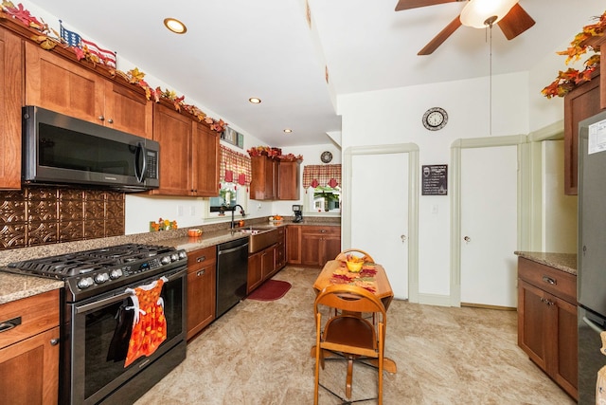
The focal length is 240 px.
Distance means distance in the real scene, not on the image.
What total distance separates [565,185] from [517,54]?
5.10 ft

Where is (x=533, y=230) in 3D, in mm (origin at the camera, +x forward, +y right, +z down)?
(2809, 2748, 339)

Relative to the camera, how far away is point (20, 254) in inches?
58.4

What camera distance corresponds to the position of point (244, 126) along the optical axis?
414 centimetres

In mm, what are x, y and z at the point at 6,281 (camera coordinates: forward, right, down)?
(1192, -1502, 398)

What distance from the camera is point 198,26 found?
1.78 metres

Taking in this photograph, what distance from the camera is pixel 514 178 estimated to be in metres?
2.89

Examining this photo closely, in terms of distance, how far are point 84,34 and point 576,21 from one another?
420cm

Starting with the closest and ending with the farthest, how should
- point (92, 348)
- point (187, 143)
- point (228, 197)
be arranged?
point (92, 348)
point (187, 143)
point (228, 197)

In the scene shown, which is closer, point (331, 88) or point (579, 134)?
point (579, 134)

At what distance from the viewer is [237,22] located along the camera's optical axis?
1732 mm

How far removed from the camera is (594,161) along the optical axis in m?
1.32

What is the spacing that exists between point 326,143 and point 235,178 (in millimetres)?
2213

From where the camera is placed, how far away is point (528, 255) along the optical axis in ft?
6.51

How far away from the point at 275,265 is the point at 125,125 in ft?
9.95

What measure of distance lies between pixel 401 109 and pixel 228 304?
335 centimetres

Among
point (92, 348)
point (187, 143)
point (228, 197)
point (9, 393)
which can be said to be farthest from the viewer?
point (228, 197)

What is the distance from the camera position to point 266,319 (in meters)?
2.69

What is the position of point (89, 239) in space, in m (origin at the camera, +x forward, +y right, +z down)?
(1.89, -1.71, 0.30)

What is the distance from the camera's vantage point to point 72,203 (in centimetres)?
178

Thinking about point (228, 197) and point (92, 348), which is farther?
point (228, 197)

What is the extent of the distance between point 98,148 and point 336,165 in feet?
13.4
